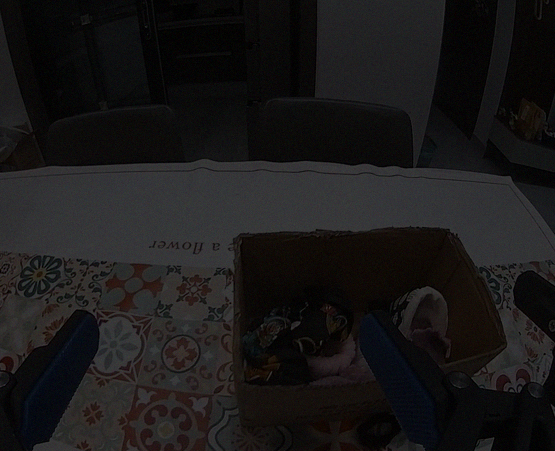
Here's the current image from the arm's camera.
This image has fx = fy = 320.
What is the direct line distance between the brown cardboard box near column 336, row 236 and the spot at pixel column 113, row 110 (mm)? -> 645
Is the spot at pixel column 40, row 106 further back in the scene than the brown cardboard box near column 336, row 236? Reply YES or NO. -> YES
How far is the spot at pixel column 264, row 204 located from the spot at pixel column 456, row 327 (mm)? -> 390
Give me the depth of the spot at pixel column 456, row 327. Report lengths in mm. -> 297
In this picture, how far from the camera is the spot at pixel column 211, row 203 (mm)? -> 580
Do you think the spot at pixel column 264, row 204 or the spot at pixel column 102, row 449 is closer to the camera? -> spot at pixel column 102, row 449
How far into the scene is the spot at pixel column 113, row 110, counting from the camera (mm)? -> 665
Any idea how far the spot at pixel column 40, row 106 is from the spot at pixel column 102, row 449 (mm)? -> 1882
